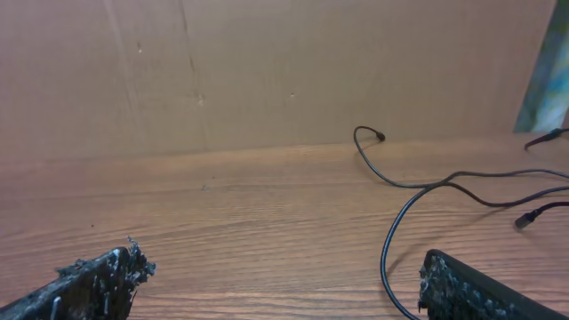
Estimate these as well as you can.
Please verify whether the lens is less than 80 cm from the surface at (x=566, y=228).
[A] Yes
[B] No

[A]

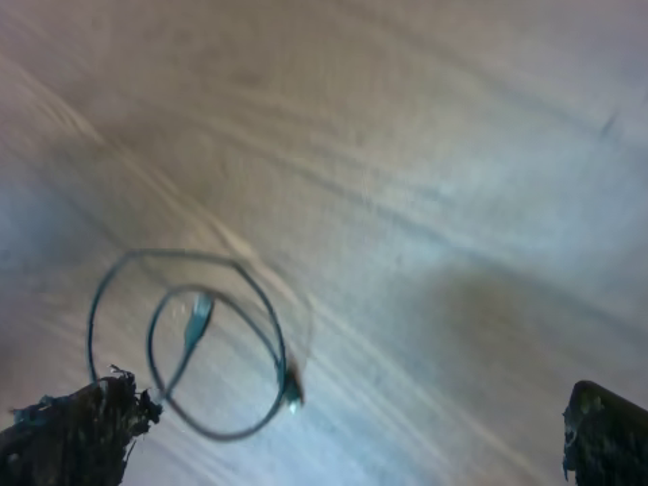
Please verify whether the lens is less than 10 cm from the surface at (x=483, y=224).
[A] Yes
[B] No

[B]

